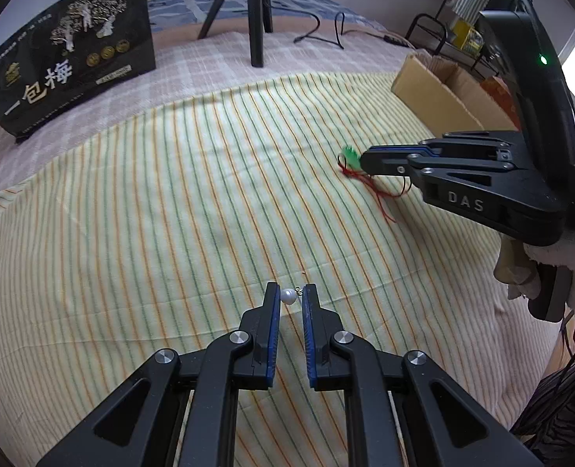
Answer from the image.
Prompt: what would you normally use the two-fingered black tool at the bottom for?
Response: it's for gripping and picking things up.

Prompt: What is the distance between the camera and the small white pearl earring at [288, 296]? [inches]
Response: 4.8

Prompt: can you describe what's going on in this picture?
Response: a robot's black gripper is reaching down over a striped cloth, with a tiny shiny piece of jewelry right by its tips. another black robot arm comes in from the right, near a small green item on a red cord. there's also a cardboard box and some cables around the edges.

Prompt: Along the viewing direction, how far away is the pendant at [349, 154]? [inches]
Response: 7.5

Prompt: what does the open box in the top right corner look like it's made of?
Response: it looks like it's made of cardboard.

